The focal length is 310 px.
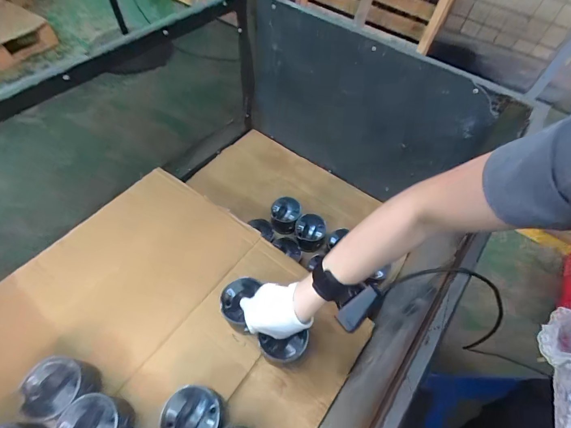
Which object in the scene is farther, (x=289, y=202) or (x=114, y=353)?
(x=289, y=202)

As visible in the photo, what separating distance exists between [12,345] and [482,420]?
785 millimetres

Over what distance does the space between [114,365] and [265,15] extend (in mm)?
853

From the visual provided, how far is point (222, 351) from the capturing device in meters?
0.594

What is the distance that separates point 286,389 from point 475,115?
0.689 metres

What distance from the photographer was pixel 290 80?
85.6 centimetres

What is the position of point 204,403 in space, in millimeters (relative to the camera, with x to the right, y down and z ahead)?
(-136, 317, 513)

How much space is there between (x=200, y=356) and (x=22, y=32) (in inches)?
74.97

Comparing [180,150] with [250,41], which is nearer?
[250,41]

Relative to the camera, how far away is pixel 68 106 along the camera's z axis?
1329mm

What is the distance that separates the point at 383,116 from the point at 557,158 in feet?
2.172

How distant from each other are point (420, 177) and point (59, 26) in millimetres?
2168

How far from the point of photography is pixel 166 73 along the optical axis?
4.497ft

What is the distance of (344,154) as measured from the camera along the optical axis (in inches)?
39.26

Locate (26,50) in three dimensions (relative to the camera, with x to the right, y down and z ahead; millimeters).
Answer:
(-1332, -843, 1575)

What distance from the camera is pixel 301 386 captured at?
1.846 feet

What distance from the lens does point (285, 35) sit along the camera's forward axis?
82.4 cm

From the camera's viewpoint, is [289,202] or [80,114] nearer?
[289,202]

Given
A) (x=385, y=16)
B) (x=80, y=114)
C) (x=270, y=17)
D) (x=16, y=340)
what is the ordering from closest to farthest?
(x=16, y=340) < (x=270, y=17) < (x=80, y=114) < (x=385, y=16)

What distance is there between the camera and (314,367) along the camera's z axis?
0.590m

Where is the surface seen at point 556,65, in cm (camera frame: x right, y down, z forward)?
(55.7, -30.5, 62.8)

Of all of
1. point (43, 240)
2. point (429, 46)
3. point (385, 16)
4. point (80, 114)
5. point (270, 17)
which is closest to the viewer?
point (270, 17)

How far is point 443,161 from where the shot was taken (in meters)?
0.780
